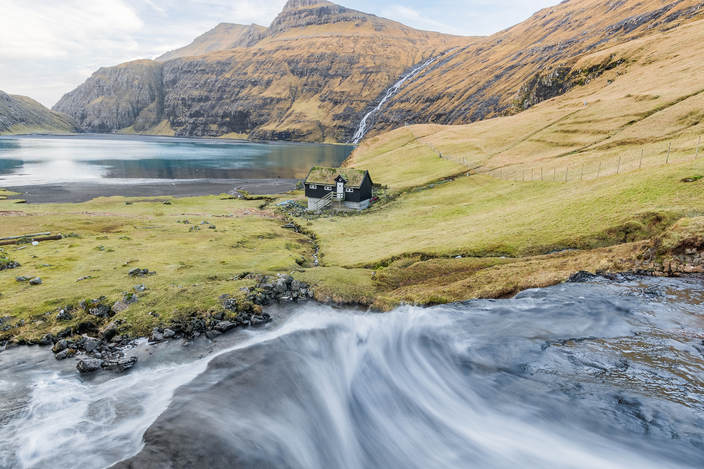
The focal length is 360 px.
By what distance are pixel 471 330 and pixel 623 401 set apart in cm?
781

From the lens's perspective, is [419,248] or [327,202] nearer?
[419,248]

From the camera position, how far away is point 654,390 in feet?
44.0

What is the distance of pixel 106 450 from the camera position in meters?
11.9

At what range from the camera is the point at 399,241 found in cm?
3996

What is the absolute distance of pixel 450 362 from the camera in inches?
727

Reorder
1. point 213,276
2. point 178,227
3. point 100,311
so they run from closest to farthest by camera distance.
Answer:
1. point 100,311
2. point 213,276
3. point 178,227

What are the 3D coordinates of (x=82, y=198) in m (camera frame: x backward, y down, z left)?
(-79.36, -7.64, 58.40)

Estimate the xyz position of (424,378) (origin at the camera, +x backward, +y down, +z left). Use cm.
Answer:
(-1779, 721, -362)

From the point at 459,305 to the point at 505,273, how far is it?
5.08 metres

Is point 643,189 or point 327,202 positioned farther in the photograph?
point 327,202

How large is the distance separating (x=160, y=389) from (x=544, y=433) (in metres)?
15.9

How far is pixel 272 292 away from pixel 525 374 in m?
16.6

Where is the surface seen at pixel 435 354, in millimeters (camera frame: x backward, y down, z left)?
(-19255, 6501, -4488)

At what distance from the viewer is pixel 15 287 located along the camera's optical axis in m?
24.9

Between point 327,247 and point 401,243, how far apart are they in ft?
28.8

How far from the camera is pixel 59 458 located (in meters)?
11.6

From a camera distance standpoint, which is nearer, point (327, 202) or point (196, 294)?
point (196, 294)

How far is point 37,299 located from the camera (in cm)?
2278

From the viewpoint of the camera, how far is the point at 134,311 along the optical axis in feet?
72.0

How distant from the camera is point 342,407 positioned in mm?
16248

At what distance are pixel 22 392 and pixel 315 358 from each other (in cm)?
1275

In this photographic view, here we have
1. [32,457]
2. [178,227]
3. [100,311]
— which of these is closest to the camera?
[32,457]
